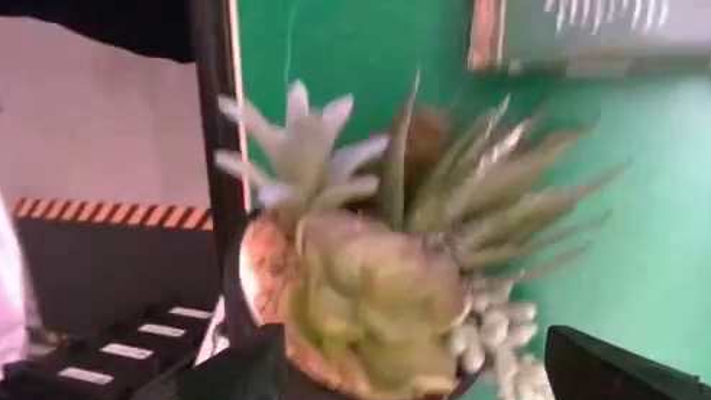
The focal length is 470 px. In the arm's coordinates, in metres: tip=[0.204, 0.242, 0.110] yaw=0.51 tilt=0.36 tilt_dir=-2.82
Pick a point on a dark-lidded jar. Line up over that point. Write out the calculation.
Dark-lidded jar: pixel (577, 36)
Spot straight below the gripper: (489, 235)
Offset right in the picture ≈ 0.028 m
Offset up in the picture ≈ 0.079 m
Picture right, in the arm's axes = (cos(yaw), sin(yaw)) = (cos(0.51), sin(0.51)) = (0.873, 0.488)
Picture up, in the arm's axes = (-sin(yaw), cos(yaw)) = (-0.488, 0.873)
Move = offset right · picture right + offset up · picture up = 0.028 · (0.873, 0.488) + 0.079 · (-0.488, 0.873) = (-0.014, 0.083) m
New position = tip + move = (0.204, 0.242) + (-0.014, 0.083) = (0.190, 0.325) m
Length of the move = √((-0.014)² + 0.083²) = 0.084 m
Lined up before moving (within 0.02 m)? 0.084 ≥ 0.02, so no
